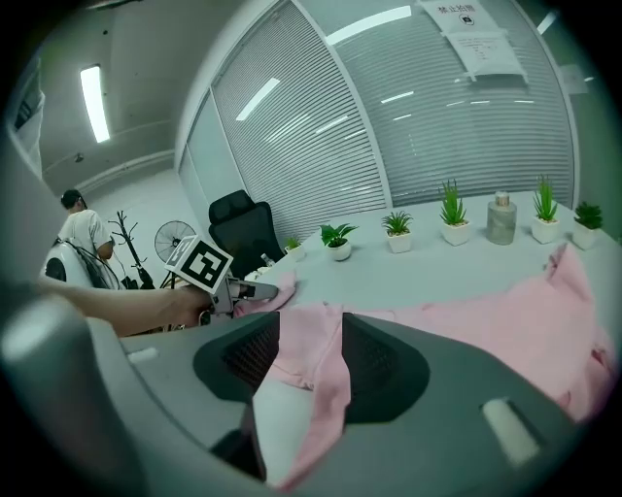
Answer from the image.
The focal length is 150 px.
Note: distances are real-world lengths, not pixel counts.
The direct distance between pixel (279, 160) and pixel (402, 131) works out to 74.1cm.
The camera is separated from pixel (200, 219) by 237.9cm.
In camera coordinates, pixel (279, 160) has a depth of 89.7cm.
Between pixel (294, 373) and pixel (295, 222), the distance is 99.5cm.
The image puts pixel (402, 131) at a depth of 48.7cm.
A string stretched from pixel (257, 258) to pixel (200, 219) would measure 219.3cm.
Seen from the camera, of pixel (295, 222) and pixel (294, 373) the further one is pixel (295, 222).
